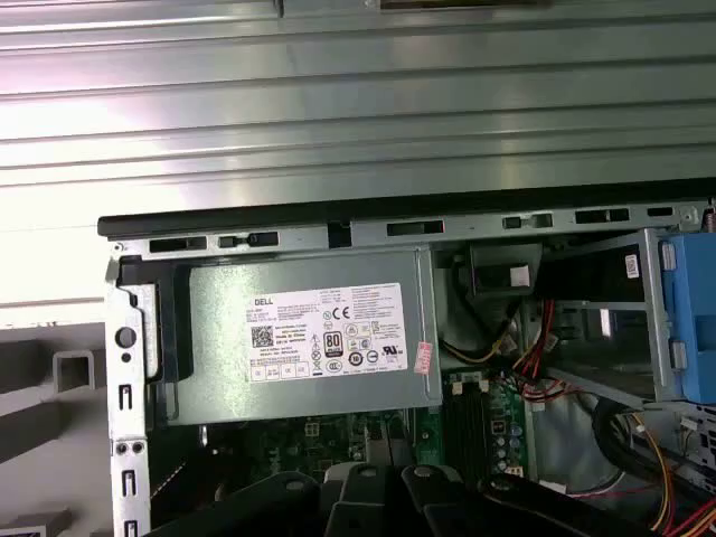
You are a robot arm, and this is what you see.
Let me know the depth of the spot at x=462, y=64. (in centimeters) Looks like 38.9 centimeters.
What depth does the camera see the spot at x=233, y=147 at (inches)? I'd say 15.0 inches.
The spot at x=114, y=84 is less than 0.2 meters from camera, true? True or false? false
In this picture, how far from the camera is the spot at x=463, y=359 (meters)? Maybe 0.339 meters.
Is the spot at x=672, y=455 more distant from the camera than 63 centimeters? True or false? false
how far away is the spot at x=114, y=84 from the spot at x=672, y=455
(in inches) My estimate is 22.4 inches.
